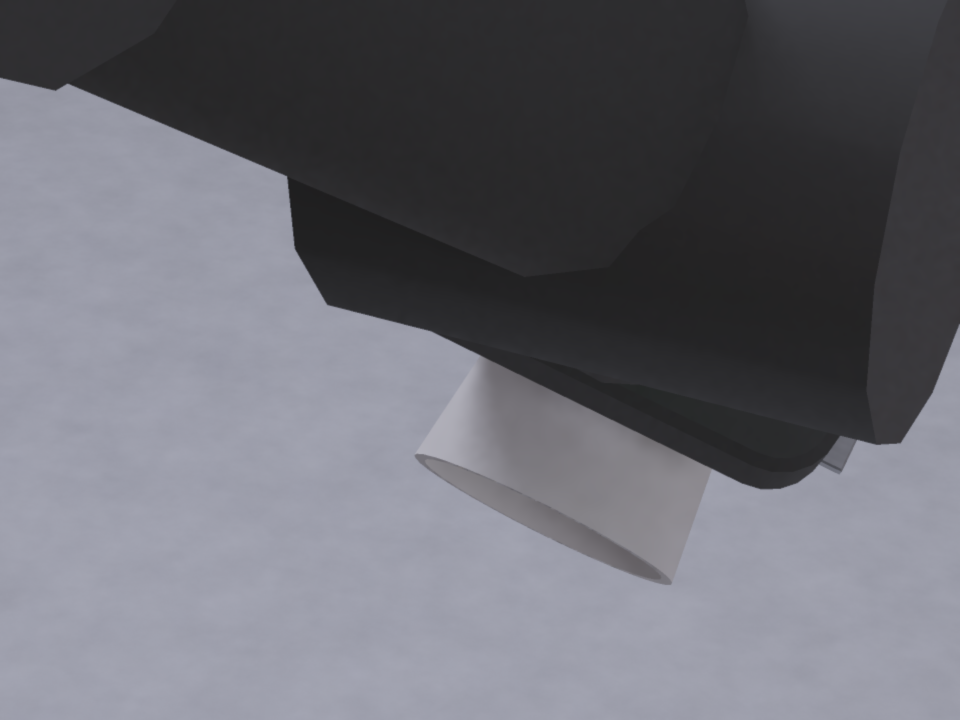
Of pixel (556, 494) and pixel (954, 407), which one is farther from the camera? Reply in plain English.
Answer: Checking pixel (954, 407) against pixel (556, 494), the farther from the camera turns out to be pixel (954, 407).
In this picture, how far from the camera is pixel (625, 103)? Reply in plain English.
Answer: The z-distance from the camera to pixel (625, 103) is 0.36 meters.
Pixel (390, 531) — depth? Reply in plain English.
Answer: The z-distance from the camera to pixel (390, 531) is 2.07 meters.
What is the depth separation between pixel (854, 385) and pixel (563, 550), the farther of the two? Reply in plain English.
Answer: The offset in depth of pixel (563, 550) relative to pixel (854, 385) is 1.68 meters.
